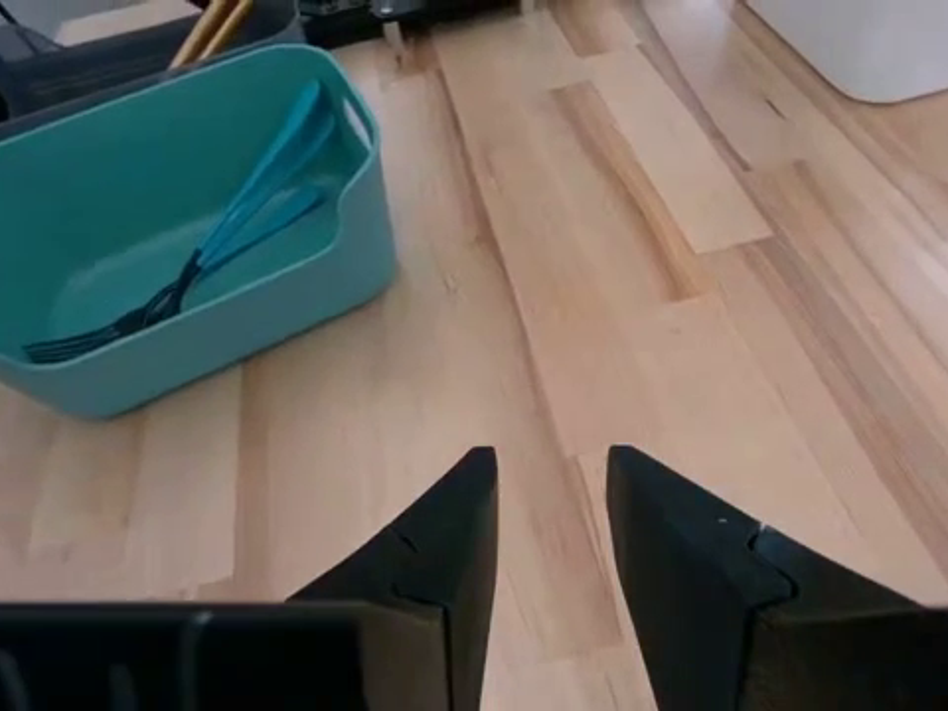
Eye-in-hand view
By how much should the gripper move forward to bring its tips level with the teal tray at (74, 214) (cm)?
Looks like 25.4cm.
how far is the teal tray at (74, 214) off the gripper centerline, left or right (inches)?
About 9.5in to the left, I think.
